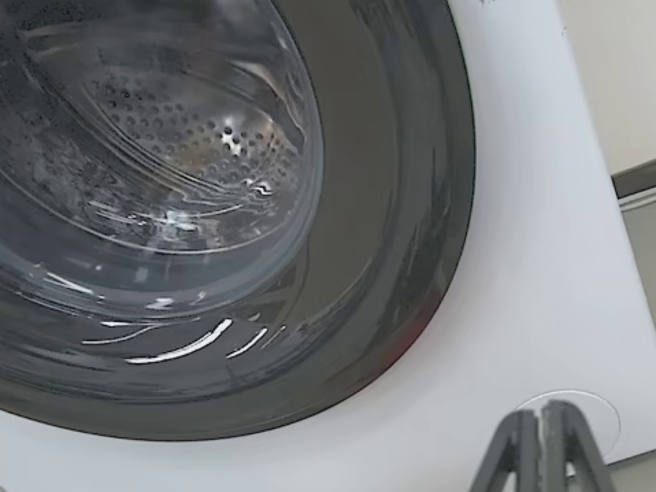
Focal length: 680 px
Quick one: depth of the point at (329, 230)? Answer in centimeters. 47.3 cm
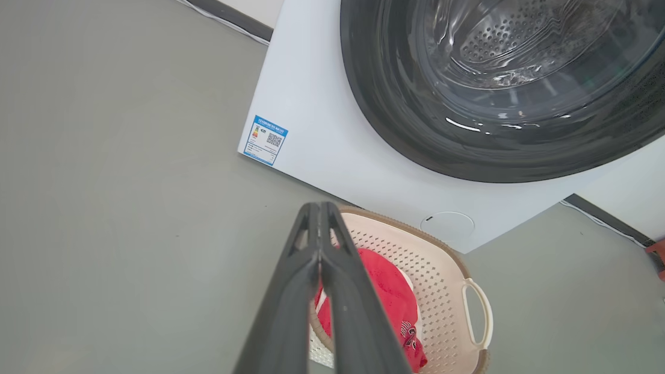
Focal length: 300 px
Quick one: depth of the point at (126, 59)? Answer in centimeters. 67.8 cm
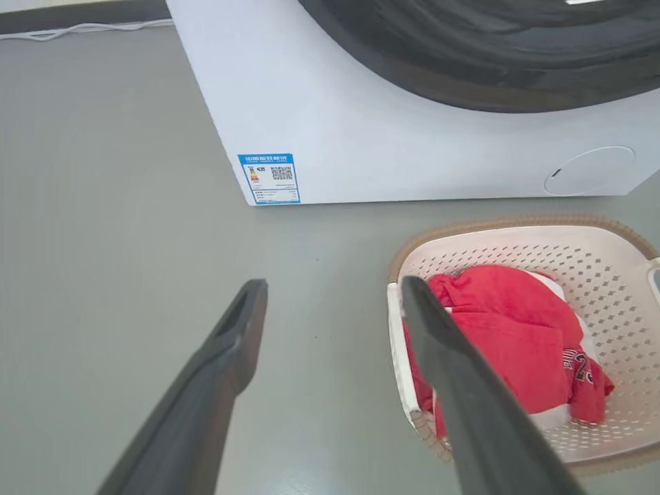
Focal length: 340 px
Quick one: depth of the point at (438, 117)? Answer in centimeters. 35.7 cm
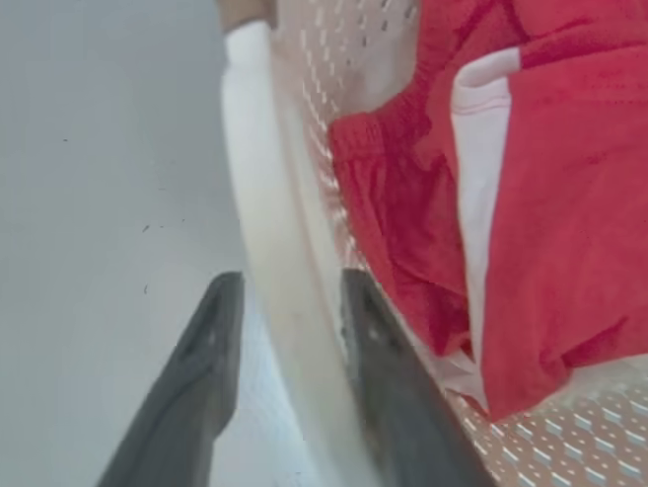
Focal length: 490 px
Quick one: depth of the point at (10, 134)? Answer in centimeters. 22.6 cm
